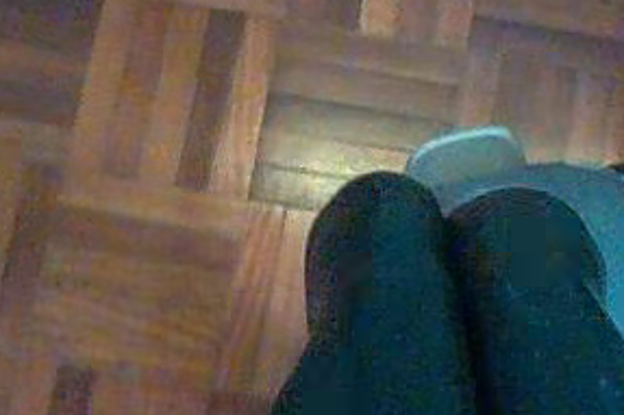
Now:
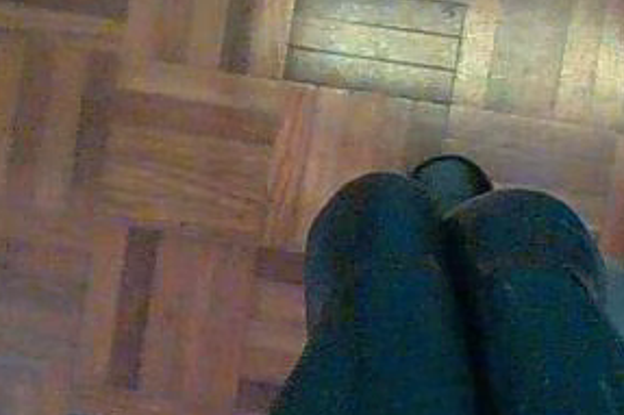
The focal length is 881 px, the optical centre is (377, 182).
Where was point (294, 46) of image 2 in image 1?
[261, 163]
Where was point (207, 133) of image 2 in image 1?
[157, 258]
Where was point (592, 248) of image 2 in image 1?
on the gripper
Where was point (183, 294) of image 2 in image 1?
out of view
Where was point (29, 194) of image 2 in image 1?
out of view
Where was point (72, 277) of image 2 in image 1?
out of view
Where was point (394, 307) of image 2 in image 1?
on the gripper
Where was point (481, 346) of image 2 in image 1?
on the gripper
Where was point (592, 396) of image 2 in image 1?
on the gripper
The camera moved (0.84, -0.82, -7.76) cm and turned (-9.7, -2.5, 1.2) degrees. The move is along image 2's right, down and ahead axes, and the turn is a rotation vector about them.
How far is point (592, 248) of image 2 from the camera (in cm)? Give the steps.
In image 1: it moves with the camera, so can't triangulate
Estimated depth ≈ 9.0 cm
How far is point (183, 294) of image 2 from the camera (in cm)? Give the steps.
In image 1: out of view, so can't triangulate
Estimated depth ≈ 65.7 cm
